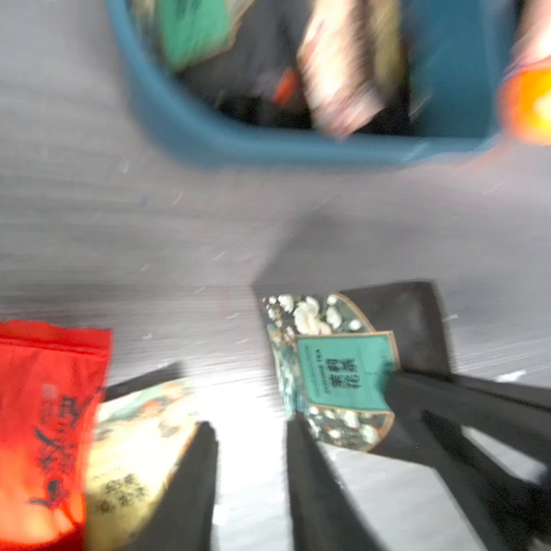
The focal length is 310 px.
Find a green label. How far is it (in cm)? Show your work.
Pixel: (346, 364)
Opposite edges: (302, 376), (393, 371)
Apparent size = sqrt((393 - 302)**2 + (376 - 371)**2) = 91 px
Real size ~ 4.4 cm
Distance from the camera = focal length * real size / apparent size = 310 * 4.4 / 91 = 15.0 cm
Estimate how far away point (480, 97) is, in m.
0.210
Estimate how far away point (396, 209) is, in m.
0.246
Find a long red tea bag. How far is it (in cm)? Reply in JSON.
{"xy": [28, 368], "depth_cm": 11.9}
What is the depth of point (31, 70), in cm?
14.1
